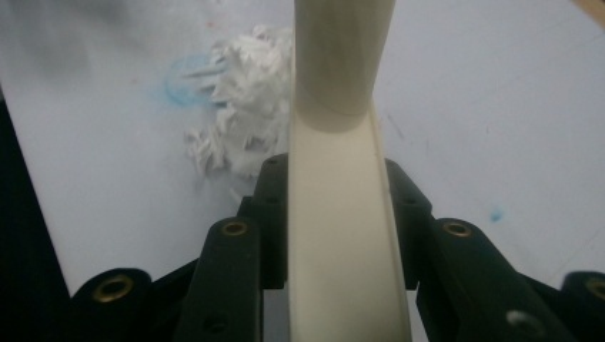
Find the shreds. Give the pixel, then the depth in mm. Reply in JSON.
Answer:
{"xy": [243, 121], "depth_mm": 193}

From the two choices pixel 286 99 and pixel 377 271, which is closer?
pixel 377 271

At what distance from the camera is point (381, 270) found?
0.071 metres

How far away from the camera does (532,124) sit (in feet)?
0.781

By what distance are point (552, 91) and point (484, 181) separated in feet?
0.415

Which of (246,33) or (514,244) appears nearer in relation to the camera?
(514,244)

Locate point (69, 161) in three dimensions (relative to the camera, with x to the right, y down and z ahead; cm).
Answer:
(-12.6, -0.5, 16.6)

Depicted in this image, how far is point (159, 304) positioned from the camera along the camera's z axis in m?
0.064

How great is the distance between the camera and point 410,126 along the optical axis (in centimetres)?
21.6

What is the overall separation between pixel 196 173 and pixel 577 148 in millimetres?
278

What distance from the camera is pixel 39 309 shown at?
0.140m

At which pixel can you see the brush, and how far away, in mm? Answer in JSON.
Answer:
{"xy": [341, 234], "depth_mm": 76}

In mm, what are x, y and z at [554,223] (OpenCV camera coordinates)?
(167, 35, 204)

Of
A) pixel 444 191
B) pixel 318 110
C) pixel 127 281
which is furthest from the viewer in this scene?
pixel 444 191

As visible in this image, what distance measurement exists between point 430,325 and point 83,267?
0.505ft

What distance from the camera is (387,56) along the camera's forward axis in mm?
242

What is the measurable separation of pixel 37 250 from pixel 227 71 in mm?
145

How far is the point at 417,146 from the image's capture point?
0.210 metres

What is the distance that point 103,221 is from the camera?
0.156 m
